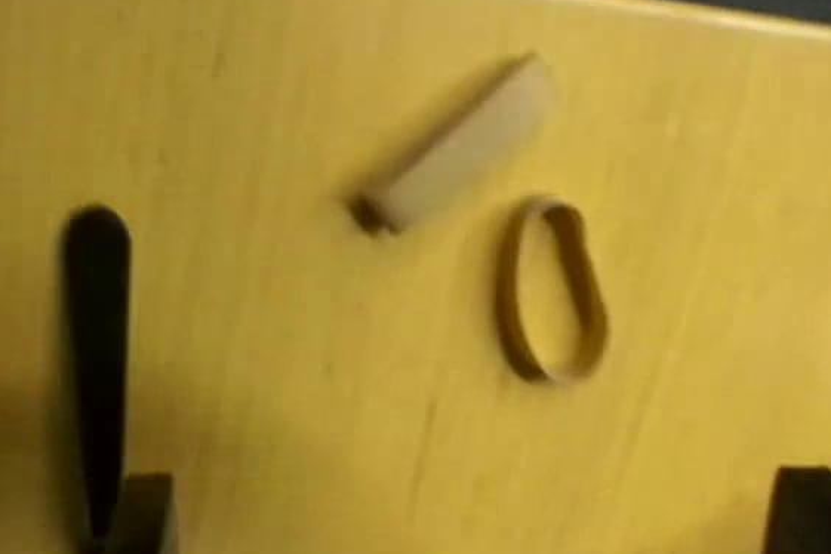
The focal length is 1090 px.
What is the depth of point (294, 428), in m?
0.308
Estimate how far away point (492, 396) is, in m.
0.313
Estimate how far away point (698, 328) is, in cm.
31.4
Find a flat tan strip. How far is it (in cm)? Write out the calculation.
Position in the image: (470, 145)
Edge pixels: (366, 230), (548, 78)
Size in the image = sqrt((548 - 366)**2 + (230 - 78)**2) = 237 px
Physical size ~ 6.0 cm
Distance from the camera = focal length * physical size / size in the image = 1090 * 6.0 / 237 = 27.6 cm
